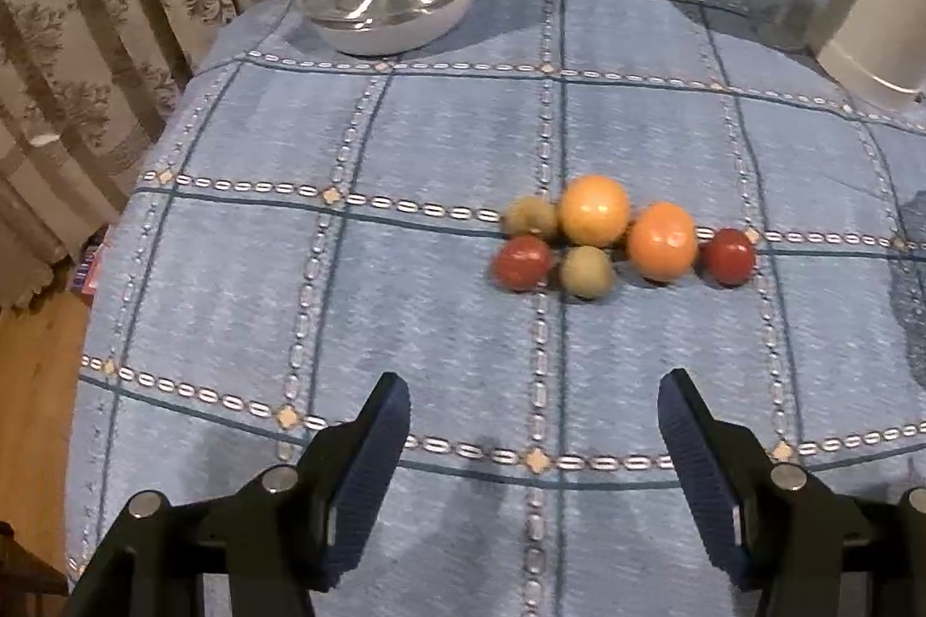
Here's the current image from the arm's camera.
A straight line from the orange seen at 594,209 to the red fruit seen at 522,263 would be 46 mm long.
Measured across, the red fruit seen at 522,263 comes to 26 mm.
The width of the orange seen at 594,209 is 37 mm.
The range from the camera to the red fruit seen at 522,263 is 248 mm.
